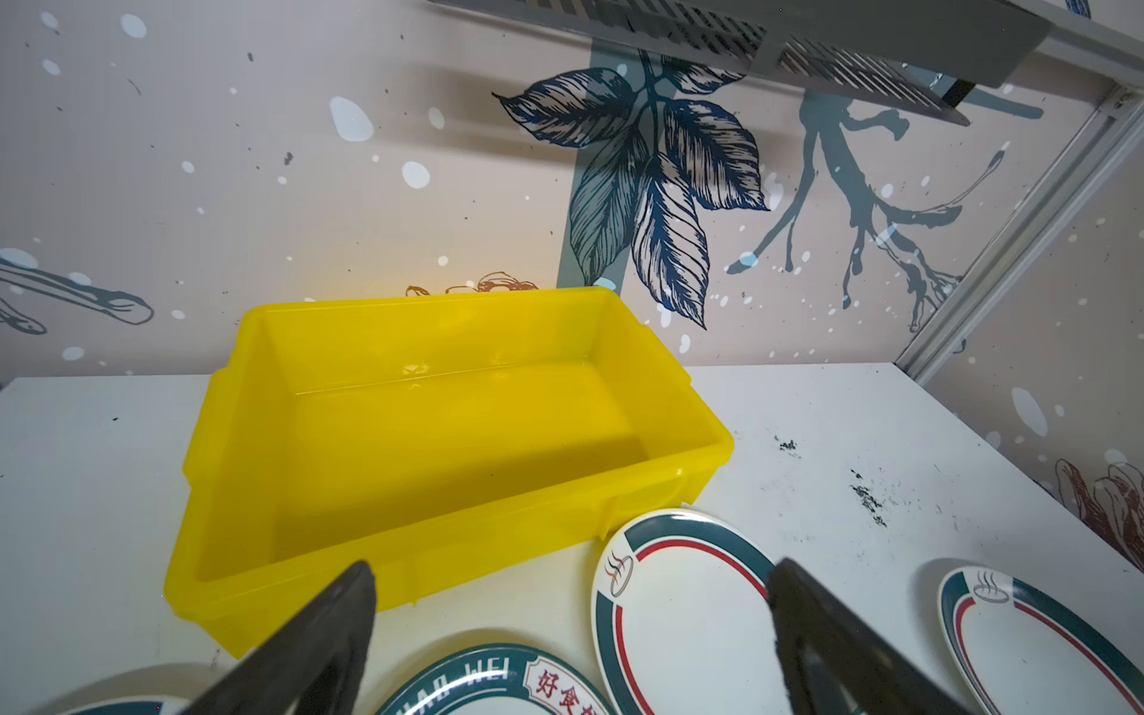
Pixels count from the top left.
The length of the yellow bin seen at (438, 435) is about 37.0 centimeters.
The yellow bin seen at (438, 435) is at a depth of 39.5 centimeters.
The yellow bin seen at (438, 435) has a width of 24.7 centimeters.
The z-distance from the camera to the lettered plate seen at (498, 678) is 25.7 centimeters.
